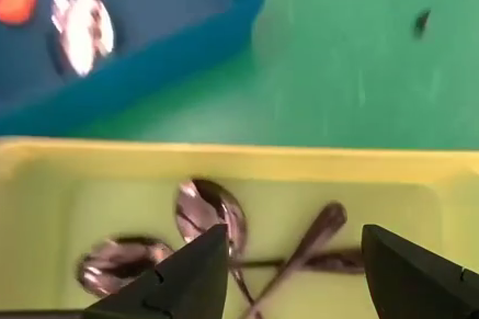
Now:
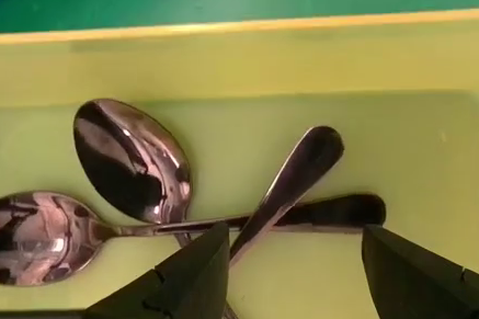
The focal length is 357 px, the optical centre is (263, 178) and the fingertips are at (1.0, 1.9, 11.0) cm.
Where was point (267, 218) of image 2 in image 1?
[297, 262]
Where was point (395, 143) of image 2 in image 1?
[379, 214]
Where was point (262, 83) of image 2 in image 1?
[300, 173]
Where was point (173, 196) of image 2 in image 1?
[236, 242]
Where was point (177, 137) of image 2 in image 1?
[240, 203]
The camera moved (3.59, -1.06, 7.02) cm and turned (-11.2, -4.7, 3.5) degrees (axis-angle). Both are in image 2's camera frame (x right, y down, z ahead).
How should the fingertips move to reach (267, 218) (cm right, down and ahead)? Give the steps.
Same point in image 1: (297, 262)
Lens distortion: small
Corrected for the turn = (297, 262) rotated by (11.2, 4.7, -3.5) degrees = (329, 188)
Parallax in x = 329 - 267 = 62 px
Pixels from centre = 329 - 263 = 66 px
Depth = (focal length * move right - pixels from centre * move ahead) / parallax = (357 * 3.59 - 66 * 7.02) / 62 = (1281.63 - 463.32) / 62 = 818.31 / 62 = 13.2 cm
Right of the camera = (x - centre x) * depth / focal length = (267 - 263) * 13.2 / 357 = 0.1 cm
Down from the camera = (y - centre y) * depth / focal length = (218 - 178) * 13.2 / 357 = 1.5 cm
Offset = (right, down, depth) - fingertips = (0.1, 1.5, 13.2) - (1.0, 1.9, 11.0) = (-0.9, -0.4, 2.2) cm
If I closed now, would that point be between the fingertips? no
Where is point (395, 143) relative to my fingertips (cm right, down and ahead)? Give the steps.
Same point in image 1: (379, 214)
Lens distortion: small, but there's too little parallax to triangulate reliably
Depth by eye ~ 13.3 cm
Right of the camera = (x - centre x) * depth / focal length = (395 - 263) * 13.3 / 357 = 4.9 cm
Down from the camera = (y - centre y) * depth / focal length = (143 - 178) * 13.3 / 357 = -1.3 cm
Offset = (right, down, depth) - fingertips = (4.9, -1.3, 13.3) - (1.0, 1.9, 11.0) = (3.9, -3.2, 2.3) cm
If I closed now, would that point be between the fingertips? no
